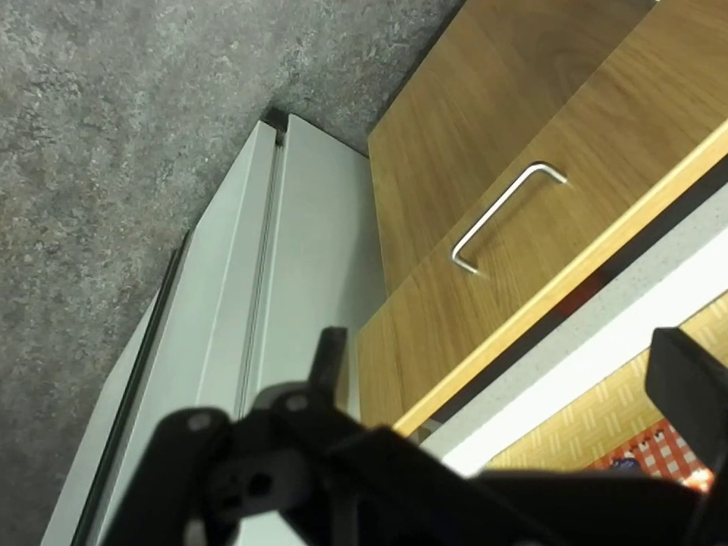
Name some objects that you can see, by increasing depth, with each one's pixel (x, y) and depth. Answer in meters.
wooden drawer: [500, 70]; 0.728 m
white refrigerator: [286, 249]; 0.776 m

